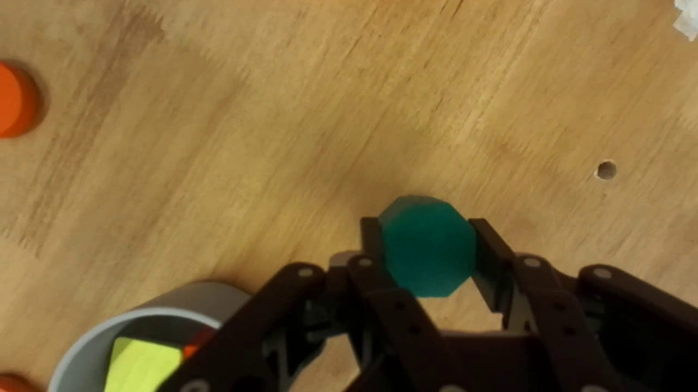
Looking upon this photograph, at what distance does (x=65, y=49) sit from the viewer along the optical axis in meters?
0.193

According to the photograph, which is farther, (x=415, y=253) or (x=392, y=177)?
(x=392, y=177)

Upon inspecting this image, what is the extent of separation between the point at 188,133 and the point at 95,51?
0.191ft

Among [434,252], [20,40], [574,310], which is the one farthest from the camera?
[20,40]

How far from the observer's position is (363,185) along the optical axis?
202 millimetres

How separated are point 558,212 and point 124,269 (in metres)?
0.224

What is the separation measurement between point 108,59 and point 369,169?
0.452 feet

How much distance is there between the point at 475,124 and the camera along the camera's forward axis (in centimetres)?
20.0

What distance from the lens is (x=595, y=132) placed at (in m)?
0.201

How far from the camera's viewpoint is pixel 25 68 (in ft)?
0.636

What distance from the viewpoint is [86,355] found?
15.8 centimetres

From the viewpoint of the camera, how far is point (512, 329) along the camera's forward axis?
0.381 ft

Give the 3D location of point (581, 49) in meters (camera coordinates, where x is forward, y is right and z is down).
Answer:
(0.197, 0.113, -0.074)

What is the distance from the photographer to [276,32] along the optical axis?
19.4 centimetres

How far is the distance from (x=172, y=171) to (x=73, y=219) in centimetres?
5.6

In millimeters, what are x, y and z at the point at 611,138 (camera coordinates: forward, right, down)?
(202, 131, -30)

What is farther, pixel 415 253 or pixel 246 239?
pixel 246 239

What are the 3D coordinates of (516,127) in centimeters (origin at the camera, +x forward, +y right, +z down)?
(20.0, 8.3, -3.5)

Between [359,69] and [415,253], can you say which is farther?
[359,69]

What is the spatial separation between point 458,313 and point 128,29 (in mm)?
217

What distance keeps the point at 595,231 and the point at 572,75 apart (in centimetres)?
8.0

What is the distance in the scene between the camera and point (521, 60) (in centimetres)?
19.7

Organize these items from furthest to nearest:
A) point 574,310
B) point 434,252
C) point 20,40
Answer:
point 20,40 → point 434,252 → point 574,310
